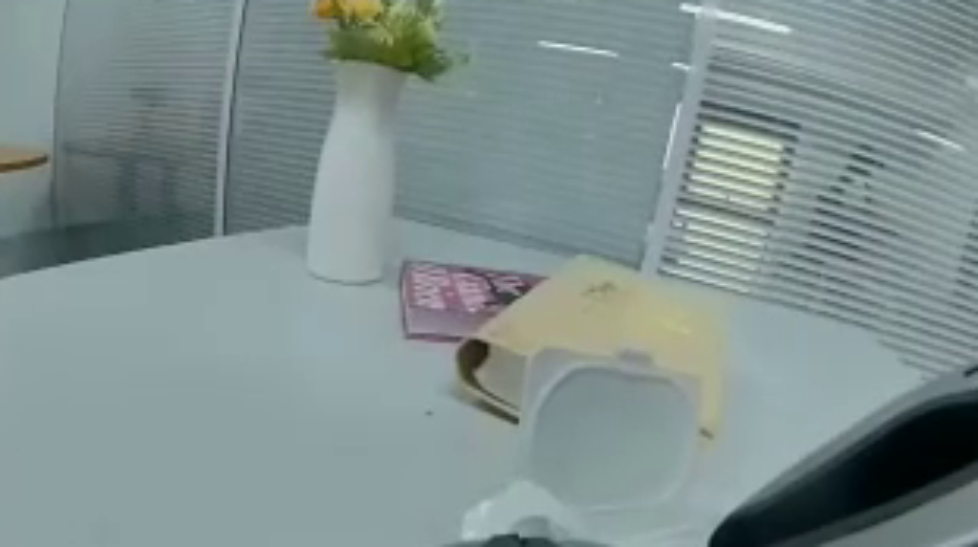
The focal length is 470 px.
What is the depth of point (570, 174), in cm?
89.5
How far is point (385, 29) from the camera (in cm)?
40.7
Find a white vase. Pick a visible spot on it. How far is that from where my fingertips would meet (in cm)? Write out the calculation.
Where the fingertips would meet: at (550, 523), depth ≈ 11.0 cm
White vase: at (353, 168), depth ≈ 47.6 cm
Forward = object depth − fingertip depth = 47.6 − 11.0 = 36.6 cm
Right of the fingertips ≈ -18.1 cm
Down from the fingertips ≈ -19.8 cm
Distance = √(forward² + right² + down²) = √(36.6² + (-18.1)² + (-19.8)²) = 45.4 cm
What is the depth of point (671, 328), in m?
0.356
